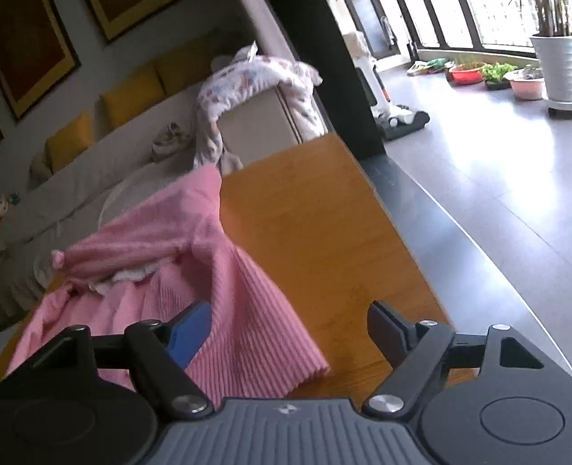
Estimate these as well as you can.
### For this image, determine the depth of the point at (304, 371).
14.6 cm

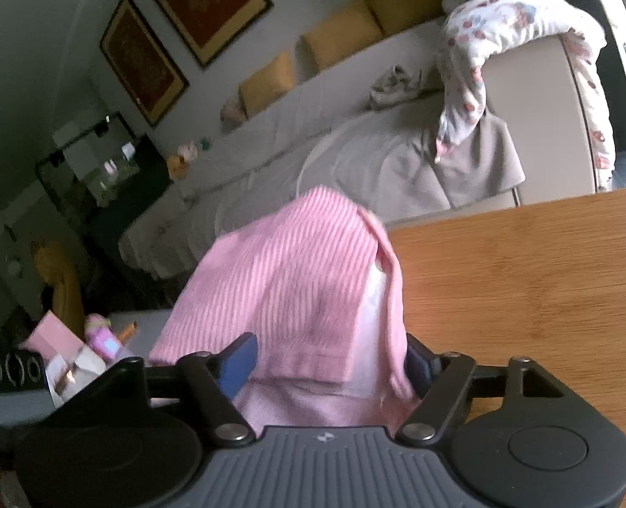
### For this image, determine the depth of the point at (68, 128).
223.5 cm

